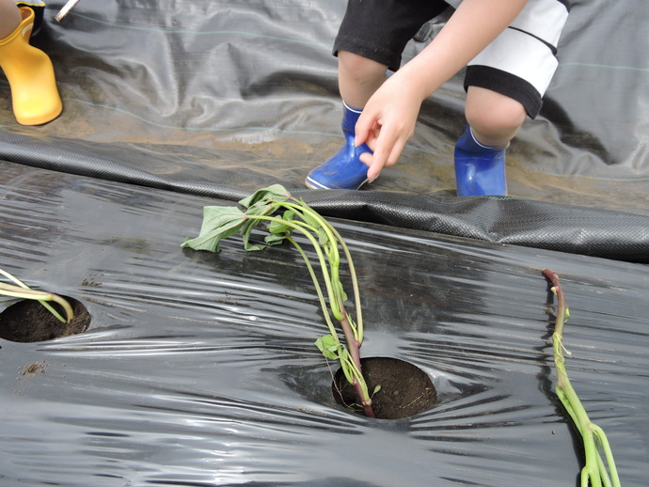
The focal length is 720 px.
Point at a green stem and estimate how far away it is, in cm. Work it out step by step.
Location: (331, 291)
Endpoints: (293, 205), (372, 416)
Span in pixels = √((372 - 293)² + (416 - 205)²) = 225 px
Real span ≈ 18.9 cm
Depth = focal length · real span / span in pixels = 720 · 18.9 / 225 = 60.5 cm
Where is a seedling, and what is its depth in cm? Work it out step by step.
Location: (327, 252)
Endpoints: (246, 199), (372, 416)
Span in pixels = √((372 - 246)² + (416 - 199)²) = 251 px
Real span ≈ 22.8 cm
Depth = focal length · real span / span in pixels = 720 · 22.8 / 251 = 65.4 cm
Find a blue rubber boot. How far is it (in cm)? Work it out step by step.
Location: (342, 161)
Endpoints: (331, 188), (361, 110)
Span in pixels = √((361 - 331)² + (188 - 110)²) = 84 px
Real span ≈ 11.6 cm
Depth = focal length · real span / span in pixels = 720 · 11.6 / 84 = 99.4 cm
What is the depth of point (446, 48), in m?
0.726
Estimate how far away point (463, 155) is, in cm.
100.2
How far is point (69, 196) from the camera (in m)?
0.776
